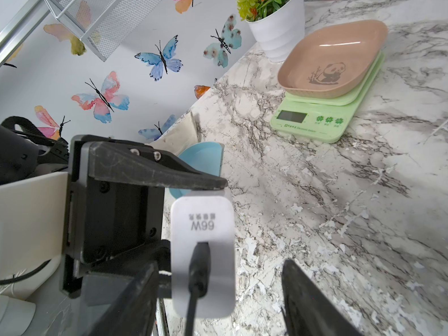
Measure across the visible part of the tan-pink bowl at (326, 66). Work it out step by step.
Physical span ≈ 14.5 cm
Edges: (305, 96), (356, 21)
Span in pixels = sqrt((356 - 305)^2 + (96 - 21)^2) = 91 px
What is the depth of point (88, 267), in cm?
10.9
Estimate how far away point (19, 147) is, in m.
0.138
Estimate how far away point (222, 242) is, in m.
0.083
